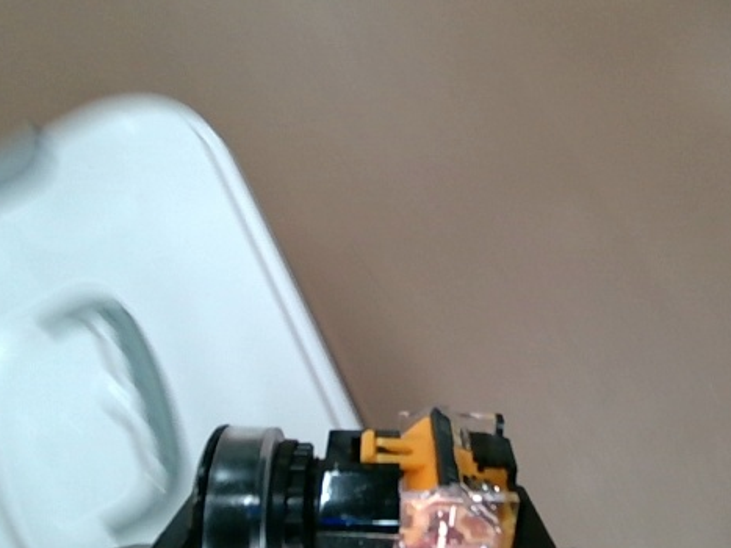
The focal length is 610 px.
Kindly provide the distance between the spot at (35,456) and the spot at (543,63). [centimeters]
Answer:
42.8 centimeters
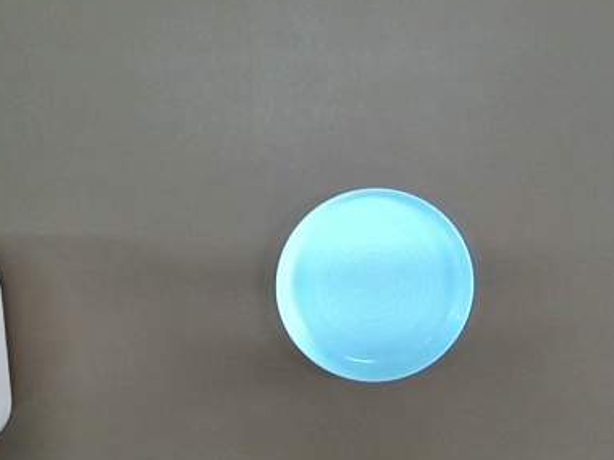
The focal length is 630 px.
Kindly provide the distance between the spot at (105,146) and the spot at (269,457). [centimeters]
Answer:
34.0 centimeters
